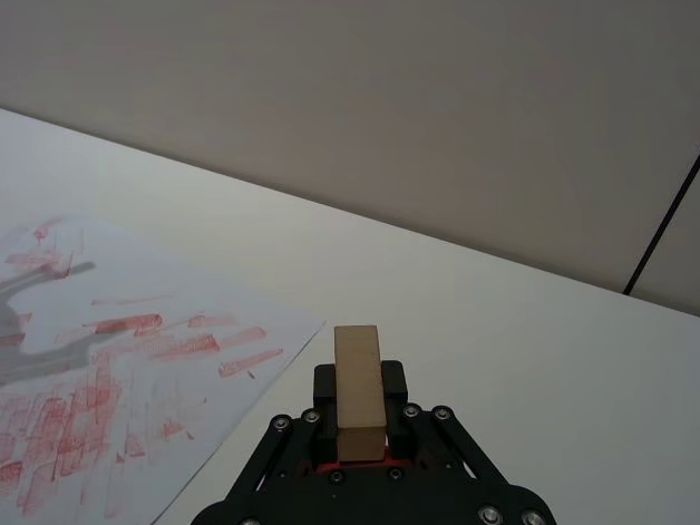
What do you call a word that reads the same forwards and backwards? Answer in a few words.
A palindrome
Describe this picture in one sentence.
A black robot gripper holds a tan block over a white table, next to a white sheet covered in red smudges and streaks.
Estimate how far from the lens the light tan wooden block at (359, 388) is. Measure in inches. Tell me briefly.
Roughly 6.1 inches from the viewpoint.
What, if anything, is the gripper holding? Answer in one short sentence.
The gripper is holding a tan rectangular block.
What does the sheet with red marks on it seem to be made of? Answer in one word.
Paper
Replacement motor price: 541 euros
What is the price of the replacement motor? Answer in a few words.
541 euros
